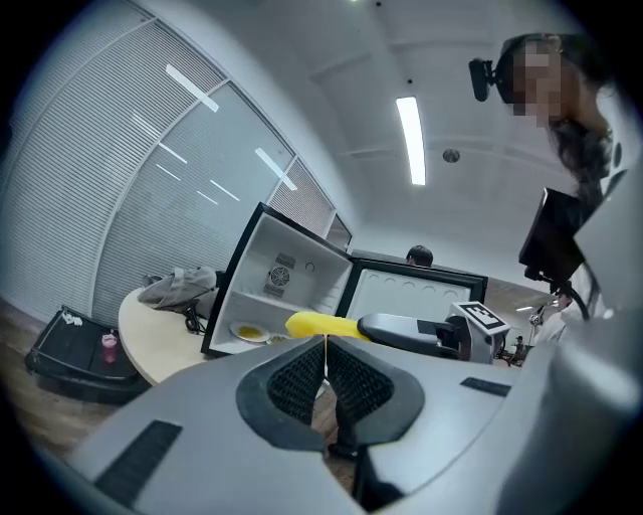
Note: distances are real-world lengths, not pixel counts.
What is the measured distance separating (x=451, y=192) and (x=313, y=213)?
2.509m

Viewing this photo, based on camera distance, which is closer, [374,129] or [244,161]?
[244,161]

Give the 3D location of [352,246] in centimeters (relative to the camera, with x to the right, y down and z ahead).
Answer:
(62.0, -24.2, 322.3)

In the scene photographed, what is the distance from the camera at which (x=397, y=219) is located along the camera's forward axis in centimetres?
286.8

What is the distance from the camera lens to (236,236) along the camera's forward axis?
129.7cm

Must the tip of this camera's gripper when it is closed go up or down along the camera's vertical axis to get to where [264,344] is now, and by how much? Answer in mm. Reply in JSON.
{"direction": "down", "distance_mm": 251}

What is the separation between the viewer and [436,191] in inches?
90.54

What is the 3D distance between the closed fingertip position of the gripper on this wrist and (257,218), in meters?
0.382

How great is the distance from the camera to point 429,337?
0.113 meters

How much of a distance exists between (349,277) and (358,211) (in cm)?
283.5

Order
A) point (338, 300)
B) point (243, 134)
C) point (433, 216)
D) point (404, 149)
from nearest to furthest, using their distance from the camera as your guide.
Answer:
point (338, 300)
point (243, 134)
point (404, 149)
point (433, 216)

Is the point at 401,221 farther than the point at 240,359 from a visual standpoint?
Yes

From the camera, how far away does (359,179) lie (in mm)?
2846

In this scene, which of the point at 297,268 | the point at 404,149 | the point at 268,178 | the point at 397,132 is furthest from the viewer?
the point at 404,149

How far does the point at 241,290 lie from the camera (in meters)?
0.440

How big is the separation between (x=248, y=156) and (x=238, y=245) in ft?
4.381

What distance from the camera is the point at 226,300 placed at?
360mm

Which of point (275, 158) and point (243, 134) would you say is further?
point (275, 158)

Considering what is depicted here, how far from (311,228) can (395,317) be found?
207.9cm

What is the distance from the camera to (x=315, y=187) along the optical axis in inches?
80.07

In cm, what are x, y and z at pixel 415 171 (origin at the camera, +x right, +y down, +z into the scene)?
(120.4, -113.6, 164.8)

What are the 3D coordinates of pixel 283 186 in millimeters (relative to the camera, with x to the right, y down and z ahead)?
(-454, -824, 1618)

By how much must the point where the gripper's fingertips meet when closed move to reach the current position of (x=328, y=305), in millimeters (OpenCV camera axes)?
(11, 135, 479)

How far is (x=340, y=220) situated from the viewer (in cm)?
273.4

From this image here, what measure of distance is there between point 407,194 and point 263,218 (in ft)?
10.504

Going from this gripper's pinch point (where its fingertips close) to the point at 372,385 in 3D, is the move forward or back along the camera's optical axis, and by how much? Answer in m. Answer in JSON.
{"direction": "back", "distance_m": 0.050}

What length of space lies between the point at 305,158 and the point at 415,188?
6.933ft
